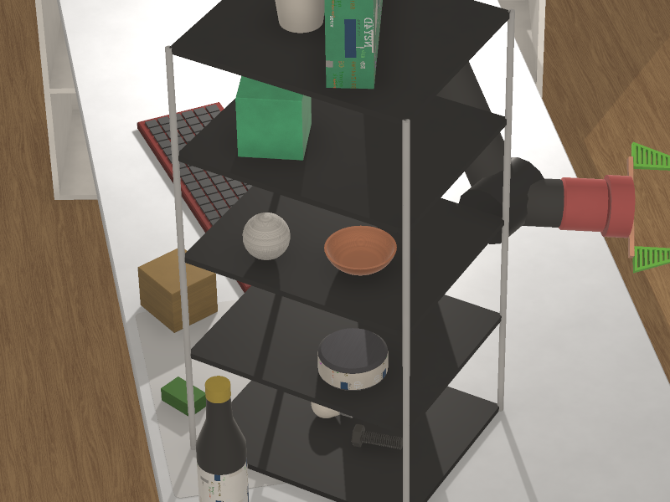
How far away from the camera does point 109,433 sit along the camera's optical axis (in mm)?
4566

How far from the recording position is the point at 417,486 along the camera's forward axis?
3.37 m

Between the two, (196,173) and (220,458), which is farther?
(196,173)

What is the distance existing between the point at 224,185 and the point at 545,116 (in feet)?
1.65

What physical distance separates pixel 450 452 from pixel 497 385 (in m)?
0.11

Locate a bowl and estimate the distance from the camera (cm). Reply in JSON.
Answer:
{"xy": [360, 249], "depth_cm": 325.6}

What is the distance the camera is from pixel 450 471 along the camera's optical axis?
3398 millimetres

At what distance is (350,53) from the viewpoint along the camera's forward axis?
2977mm

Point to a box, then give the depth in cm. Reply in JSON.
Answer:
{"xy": [271, 121], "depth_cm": 312.6}

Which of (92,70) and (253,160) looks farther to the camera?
(92,70)

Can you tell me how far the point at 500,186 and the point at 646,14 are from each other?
2328mm

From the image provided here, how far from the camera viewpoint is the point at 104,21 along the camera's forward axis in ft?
13.92

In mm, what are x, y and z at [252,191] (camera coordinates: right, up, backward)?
(-102, 74, -3361)

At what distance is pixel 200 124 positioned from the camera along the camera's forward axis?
13.078 ft

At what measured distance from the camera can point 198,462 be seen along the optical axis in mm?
3241

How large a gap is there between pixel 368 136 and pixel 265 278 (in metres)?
0.21

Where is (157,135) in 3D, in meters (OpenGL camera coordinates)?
(-0.259, 0.167, -3.964)

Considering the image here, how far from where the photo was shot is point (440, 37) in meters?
3.09

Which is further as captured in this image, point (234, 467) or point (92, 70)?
point (92, 70)
